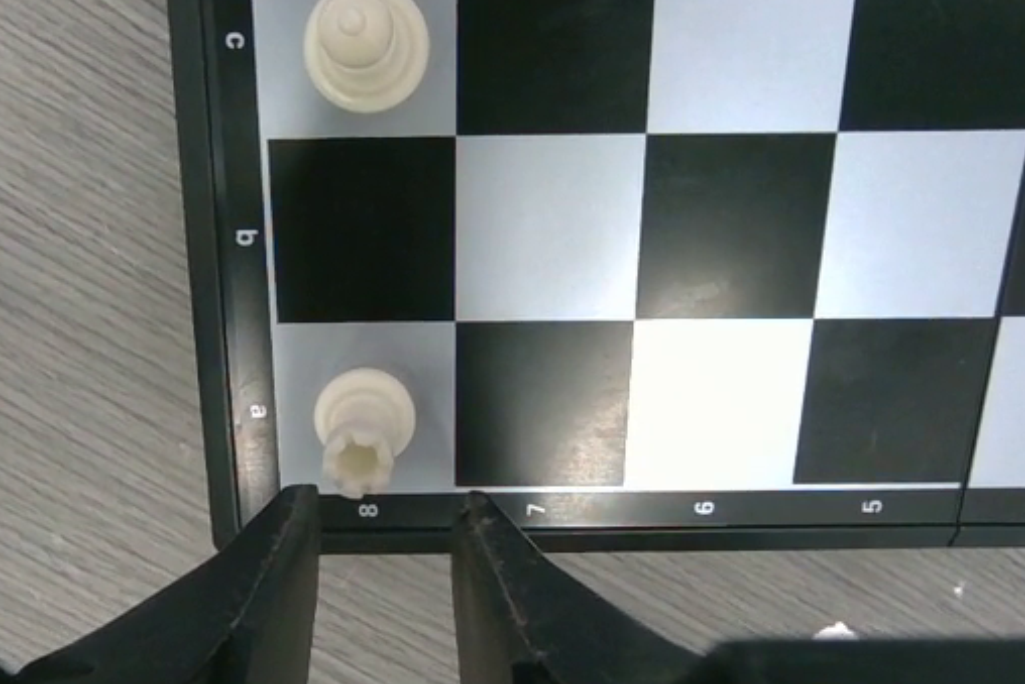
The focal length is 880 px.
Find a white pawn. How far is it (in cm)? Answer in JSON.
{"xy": [368, 37], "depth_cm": 13.5}
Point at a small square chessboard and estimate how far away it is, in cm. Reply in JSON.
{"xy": [779, 245], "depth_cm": 14.9}
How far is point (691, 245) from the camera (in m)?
0.15
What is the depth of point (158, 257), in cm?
16.8
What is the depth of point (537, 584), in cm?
9.7
